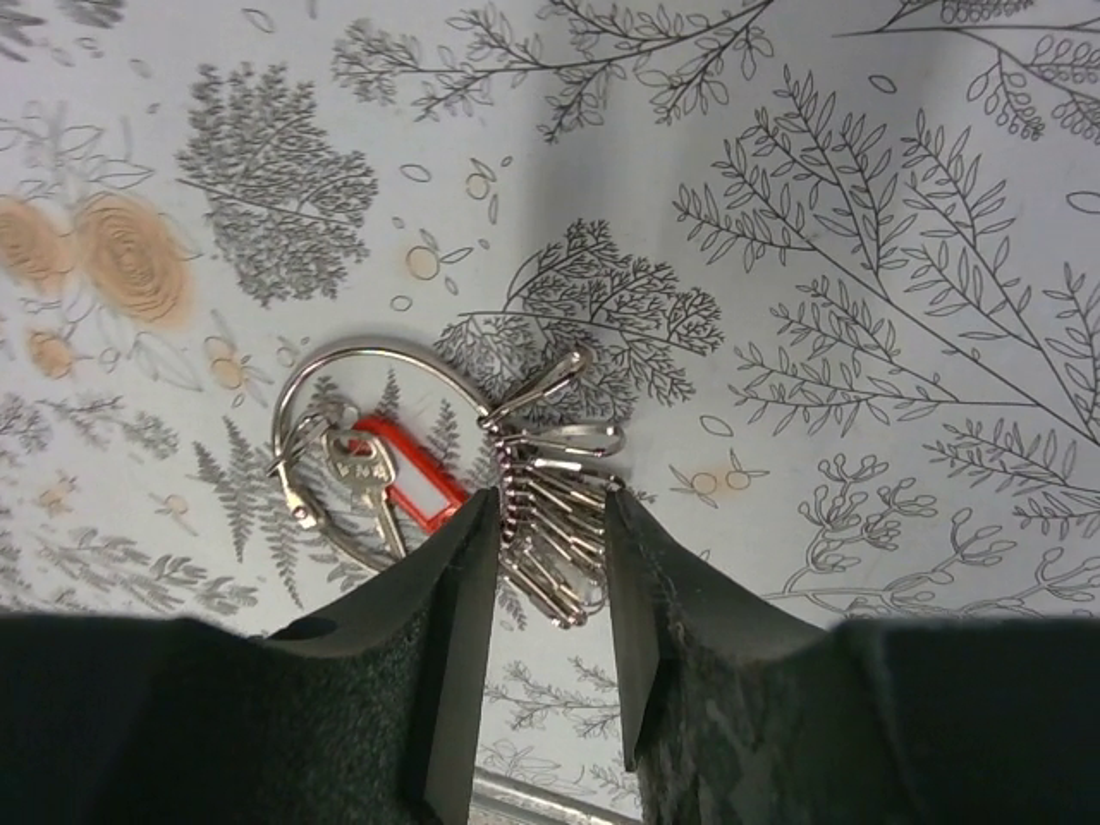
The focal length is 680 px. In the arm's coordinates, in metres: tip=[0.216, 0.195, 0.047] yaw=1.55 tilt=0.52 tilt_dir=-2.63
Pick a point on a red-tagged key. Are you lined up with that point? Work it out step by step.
Red-tagged key: at (399, 492)
Going straight down, the gripper lands at: (595, 429)
Gap right in the picture ≈ -0.061 m
Gap up in the picture ≈ -0.029 m
Picture right, in the arm's axes = (cos(yaw), sin(yaw)) = (cos(1.55), sin(1.55)) = (0.021, 1.000)
Picture up, in the arm's axes = (-sin(yaw), cos(yaw)) = (-1.000, 0.021)
Move = gap right · picture right + gap up · picture up = -0.061 · (0.021, 1.000) + (-0.029) · (-1.000, 0.021) = (0.028, -0.062) m
Goal = tip + move = (0.216, 0.195) + (0.028, -0.062) = (0.244, 0.133) m
Length of the move = √(0.028² + (-0.062)²) = 0.068 m
Lined up (within 0.02 m)? 0.068 ≥ 0.02, so no
